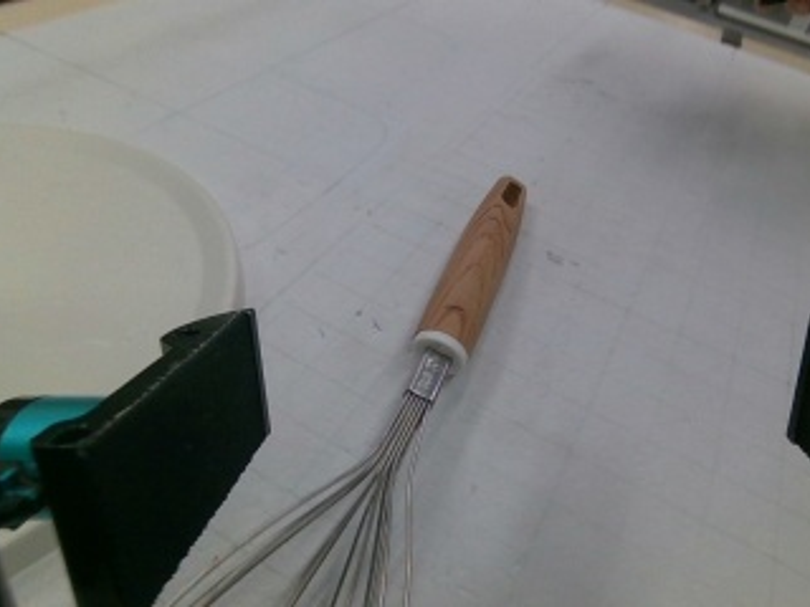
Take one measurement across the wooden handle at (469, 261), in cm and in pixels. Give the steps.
Real span ≈ 2.4 cm
Endpoints: (450, 253), (504, 275)
Apparent span = sqrt((504 - 450)^2 + (275 - 253)^2) = 58 px
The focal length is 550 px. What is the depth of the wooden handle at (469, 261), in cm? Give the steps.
Depth = focal length * real span / apparent span = 550 * 2.4 / 58 = 22.8 cm
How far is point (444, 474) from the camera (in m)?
0.177
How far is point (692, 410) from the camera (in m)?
0.213
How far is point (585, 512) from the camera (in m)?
0.177
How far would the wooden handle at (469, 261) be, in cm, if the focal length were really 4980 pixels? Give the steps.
Depth = focal length * real span / apparent span = 4980 * 2.4 / 58 = 206.1 cm
